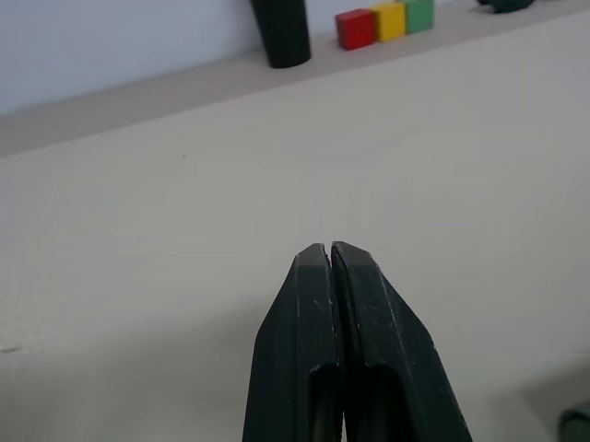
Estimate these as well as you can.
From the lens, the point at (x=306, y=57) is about 484 millimetres away.
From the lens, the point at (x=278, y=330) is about 67 millimetres away.
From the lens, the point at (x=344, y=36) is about 479 millimetres away.
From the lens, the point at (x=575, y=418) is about 109 millimetres away.
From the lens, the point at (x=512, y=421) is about 120 millimetres away.
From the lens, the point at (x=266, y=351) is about 65 millimetres away.
